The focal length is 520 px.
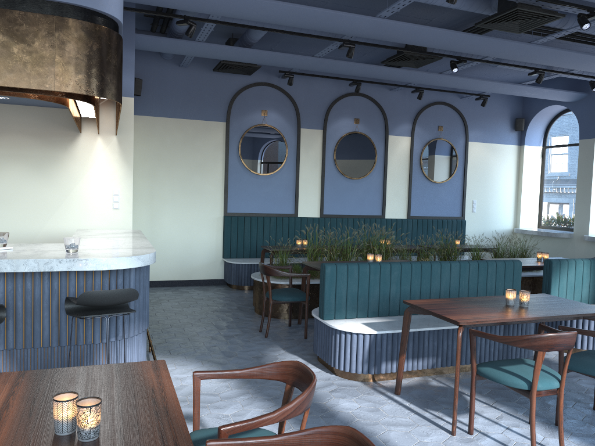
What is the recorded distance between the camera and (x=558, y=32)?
19.3ft

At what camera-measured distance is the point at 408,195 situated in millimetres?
9662

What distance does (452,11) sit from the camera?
6.45 metres

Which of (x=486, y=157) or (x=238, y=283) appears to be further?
(x=486, y=157)

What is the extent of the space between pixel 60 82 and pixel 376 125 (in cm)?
666

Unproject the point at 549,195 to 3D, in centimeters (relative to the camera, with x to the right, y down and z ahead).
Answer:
(510, -55, 1044)

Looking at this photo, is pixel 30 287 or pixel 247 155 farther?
pixel 247 155

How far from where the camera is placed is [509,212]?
34.6ft

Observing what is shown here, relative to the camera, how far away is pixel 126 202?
21.1 feet

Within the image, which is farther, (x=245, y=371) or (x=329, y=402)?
(x=329, y=402)

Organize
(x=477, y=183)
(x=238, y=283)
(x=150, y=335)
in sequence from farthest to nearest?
(x=477, y=183)
(x=238, y=283)
(x=150, y=335)

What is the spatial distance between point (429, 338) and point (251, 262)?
13.4 feet

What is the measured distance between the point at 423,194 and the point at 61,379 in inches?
332

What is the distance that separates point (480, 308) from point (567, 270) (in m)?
2.28

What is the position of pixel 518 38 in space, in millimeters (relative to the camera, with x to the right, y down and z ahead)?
(3188, -2667, 7450)

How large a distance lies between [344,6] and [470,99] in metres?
4.57

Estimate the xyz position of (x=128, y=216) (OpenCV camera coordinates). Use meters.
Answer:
(-2.12, -0.08, 6.46)

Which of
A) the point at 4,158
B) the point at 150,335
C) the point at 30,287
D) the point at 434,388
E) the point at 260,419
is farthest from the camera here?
the point at 4,158

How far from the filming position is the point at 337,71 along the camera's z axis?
299 inches

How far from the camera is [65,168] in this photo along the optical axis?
6174 millimetres

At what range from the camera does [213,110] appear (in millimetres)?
8322

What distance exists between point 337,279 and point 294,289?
4.29ft

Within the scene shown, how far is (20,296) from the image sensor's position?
3410mm
